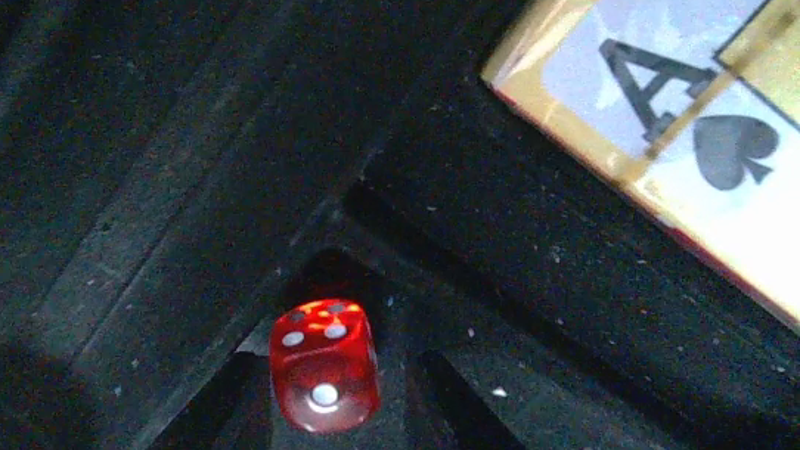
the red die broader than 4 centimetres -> no
